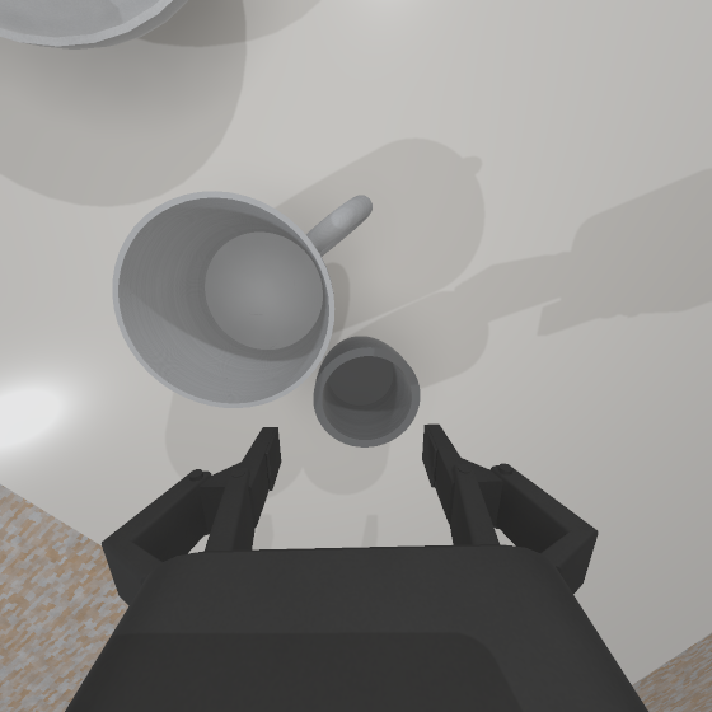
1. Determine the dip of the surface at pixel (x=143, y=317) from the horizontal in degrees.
89
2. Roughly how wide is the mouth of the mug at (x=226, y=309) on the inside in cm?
8.5
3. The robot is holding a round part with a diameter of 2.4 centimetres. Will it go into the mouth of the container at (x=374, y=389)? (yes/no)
yes
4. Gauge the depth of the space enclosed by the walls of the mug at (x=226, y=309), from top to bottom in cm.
7.9
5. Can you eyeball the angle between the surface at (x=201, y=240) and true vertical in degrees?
5
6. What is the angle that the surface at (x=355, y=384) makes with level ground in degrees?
0
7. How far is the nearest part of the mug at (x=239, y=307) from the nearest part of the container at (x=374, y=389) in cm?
0.9
